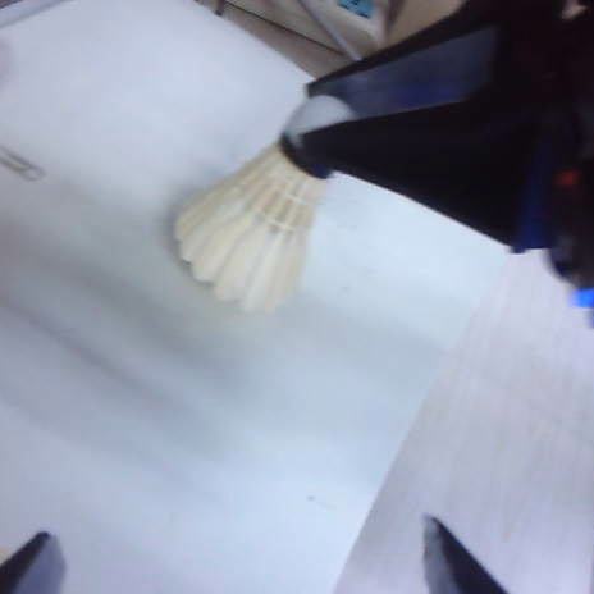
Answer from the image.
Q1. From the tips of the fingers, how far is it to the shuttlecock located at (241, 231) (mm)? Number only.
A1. 174

